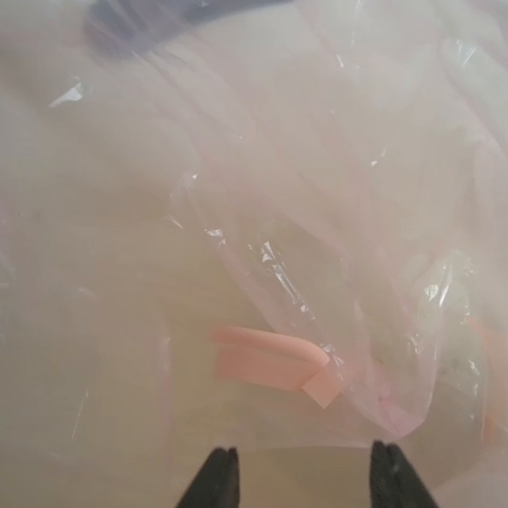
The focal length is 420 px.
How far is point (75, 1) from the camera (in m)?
0.14
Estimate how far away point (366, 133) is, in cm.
16.4
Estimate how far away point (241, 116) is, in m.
0.17
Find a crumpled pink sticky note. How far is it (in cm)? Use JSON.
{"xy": [267, 367], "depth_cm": 25.6}
